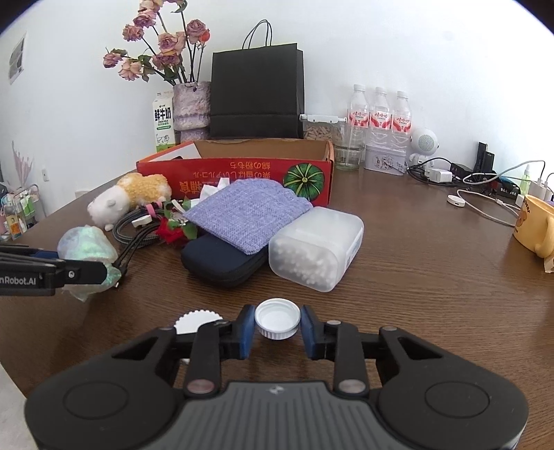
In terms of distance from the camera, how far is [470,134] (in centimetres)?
56.7

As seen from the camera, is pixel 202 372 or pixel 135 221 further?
pixel 135 221

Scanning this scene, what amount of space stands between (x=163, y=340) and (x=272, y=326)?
0.061 meters

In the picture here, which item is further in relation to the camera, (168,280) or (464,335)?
(168,280)

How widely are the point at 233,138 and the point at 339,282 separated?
58.5 cm

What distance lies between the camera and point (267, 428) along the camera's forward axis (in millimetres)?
43

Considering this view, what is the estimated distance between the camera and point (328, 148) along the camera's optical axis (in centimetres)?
45.3

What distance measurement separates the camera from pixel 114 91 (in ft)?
2.482

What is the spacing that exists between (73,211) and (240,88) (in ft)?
1.697

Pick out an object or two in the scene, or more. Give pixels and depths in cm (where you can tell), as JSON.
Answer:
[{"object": "yellow mug", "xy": [535, 225]}, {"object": "larger ridged white cap", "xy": [197, 322]}, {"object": "small white bottle cap", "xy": [277, 320], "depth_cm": 12.9}]

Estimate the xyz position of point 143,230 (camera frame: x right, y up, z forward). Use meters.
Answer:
(-0.158, 0.023, 0.274)

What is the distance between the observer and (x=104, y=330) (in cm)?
17.1

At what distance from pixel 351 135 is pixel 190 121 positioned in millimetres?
456

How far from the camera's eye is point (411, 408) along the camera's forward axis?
4.4 centimetres

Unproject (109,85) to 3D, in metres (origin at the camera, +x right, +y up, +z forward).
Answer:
(-0.711, 0.697, 0.746)

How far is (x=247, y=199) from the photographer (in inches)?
10.80

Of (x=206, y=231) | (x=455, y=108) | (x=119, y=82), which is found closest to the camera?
(x=206, y=231)

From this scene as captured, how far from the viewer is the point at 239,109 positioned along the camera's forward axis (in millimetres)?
625
